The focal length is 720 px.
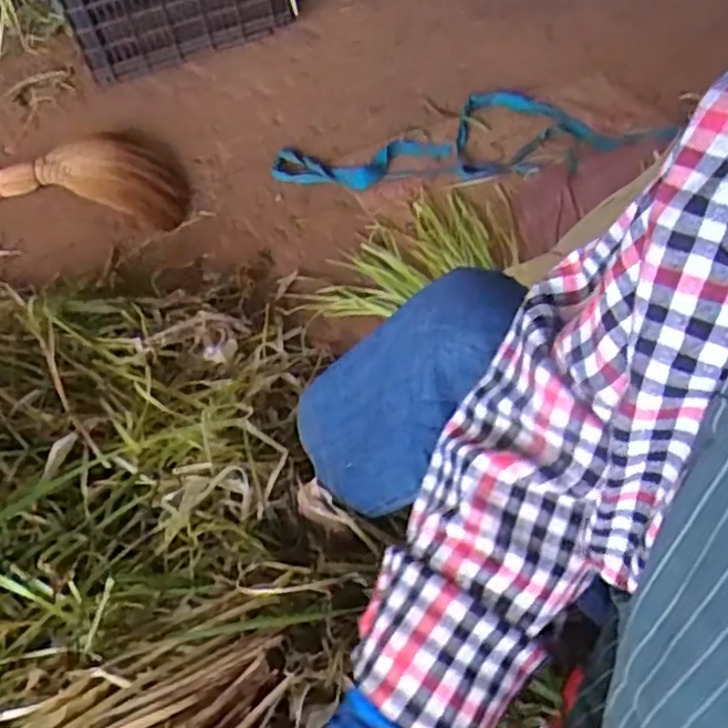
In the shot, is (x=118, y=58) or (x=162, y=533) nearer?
(x=162, y=533)

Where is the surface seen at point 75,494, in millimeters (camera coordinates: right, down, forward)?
(-320, 144, 797)

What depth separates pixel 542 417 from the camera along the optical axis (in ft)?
1.220

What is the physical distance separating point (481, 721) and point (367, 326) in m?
0.747

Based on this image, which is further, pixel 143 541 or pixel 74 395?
pixel 74 395

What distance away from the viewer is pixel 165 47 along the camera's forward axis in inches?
62.11

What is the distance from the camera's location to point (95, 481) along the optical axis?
2.637 ft

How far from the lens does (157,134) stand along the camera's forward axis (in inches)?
58.66

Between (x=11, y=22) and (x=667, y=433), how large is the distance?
1793mm

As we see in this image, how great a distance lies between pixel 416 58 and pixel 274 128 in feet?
1.112

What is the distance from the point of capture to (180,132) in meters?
1.525

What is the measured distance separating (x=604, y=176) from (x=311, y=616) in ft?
2.785

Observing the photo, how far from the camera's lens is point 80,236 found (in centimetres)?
127.4

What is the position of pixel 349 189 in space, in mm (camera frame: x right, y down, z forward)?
(-26, -298, 1226)

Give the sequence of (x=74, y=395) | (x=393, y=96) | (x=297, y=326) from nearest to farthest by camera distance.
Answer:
(x=74, y=395) < (x=297, y=326) < (x=393, y=96)

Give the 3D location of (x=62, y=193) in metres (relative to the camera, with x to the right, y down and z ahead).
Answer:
(-0.549, -0.311, 1.306)

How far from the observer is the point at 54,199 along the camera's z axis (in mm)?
1302

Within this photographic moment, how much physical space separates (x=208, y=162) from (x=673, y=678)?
4.142 ft

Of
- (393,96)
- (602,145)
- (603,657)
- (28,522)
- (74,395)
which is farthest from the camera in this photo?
(393,96)

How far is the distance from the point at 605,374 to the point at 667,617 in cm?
10.6

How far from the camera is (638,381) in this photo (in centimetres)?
29.8

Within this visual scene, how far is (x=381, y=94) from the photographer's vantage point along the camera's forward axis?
142.2 cm

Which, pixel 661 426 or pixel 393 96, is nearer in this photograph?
pixel 661 426
